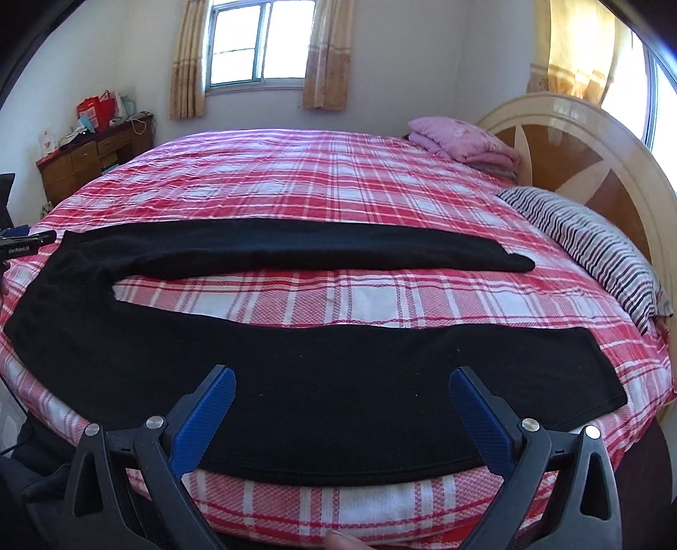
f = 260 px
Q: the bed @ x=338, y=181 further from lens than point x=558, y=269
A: yes
